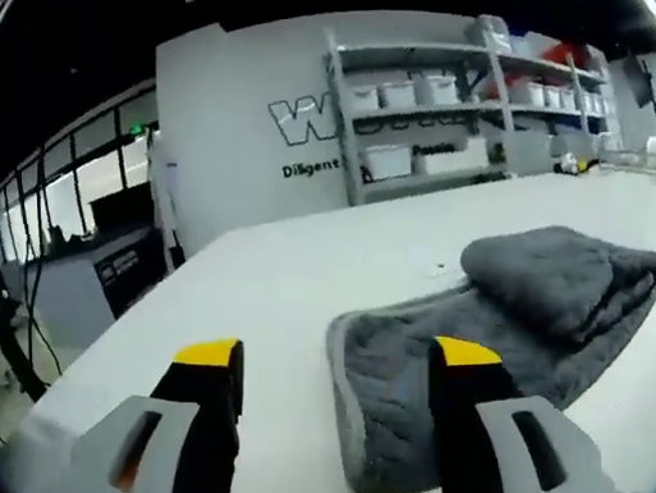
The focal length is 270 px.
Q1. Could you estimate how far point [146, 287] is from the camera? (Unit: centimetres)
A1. 181.6

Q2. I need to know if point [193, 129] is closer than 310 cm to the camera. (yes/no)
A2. yes

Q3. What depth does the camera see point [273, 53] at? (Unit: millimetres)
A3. 2117

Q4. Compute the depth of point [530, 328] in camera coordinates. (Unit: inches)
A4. 6.3

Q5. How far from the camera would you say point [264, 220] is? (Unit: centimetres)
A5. 253.6

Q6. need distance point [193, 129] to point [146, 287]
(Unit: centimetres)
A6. 146.7

